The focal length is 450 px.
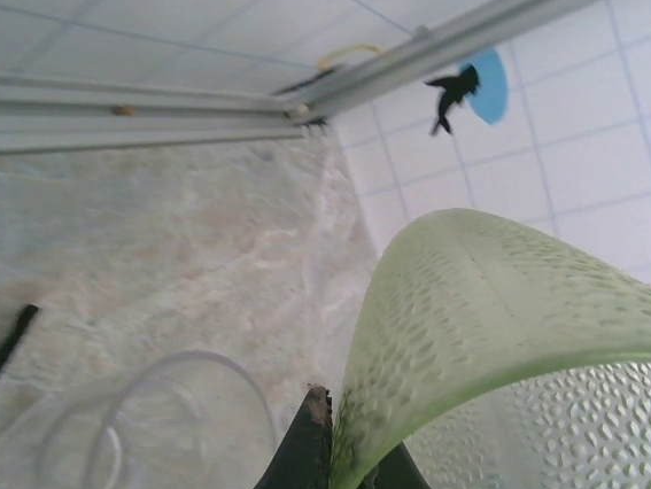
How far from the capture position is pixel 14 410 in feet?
0.63

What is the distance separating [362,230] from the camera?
0.51 meters

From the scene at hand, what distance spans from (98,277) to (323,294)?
0.701ft

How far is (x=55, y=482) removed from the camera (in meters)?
0.20

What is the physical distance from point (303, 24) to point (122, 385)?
0.881 feet

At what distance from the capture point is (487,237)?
0.12 metres

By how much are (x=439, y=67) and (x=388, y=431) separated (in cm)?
46.2

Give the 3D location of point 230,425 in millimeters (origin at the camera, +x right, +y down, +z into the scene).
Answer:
(-61, 116, 287)

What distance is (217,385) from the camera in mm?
287

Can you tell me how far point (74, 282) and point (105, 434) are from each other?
0.08 m

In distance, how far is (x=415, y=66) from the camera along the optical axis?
0.46m

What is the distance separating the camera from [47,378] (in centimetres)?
20.6

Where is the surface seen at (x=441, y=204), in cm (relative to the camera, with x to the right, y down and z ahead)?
(13.2, -4.5, 51.0)

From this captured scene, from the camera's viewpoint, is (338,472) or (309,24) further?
(309,24)

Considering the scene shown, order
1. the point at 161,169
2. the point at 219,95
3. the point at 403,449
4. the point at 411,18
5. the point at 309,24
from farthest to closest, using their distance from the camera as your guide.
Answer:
the point at 219,95
the point at 411,18
the point at 309,24
the point at 161,169
the point at 403,449

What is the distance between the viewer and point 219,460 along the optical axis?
0.895 feet

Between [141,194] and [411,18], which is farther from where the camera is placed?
[411,18]

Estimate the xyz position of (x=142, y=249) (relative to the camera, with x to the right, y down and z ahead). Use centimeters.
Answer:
(-10.7, 0.3, 26.6)

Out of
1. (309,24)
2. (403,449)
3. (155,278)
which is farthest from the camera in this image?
(309,24)

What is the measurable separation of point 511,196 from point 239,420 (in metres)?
0.35

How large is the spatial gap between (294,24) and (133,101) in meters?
0.13

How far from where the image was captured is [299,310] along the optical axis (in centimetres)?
37.8

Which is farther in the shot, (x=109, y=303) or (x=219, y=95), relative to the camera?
(x=219, y=95)
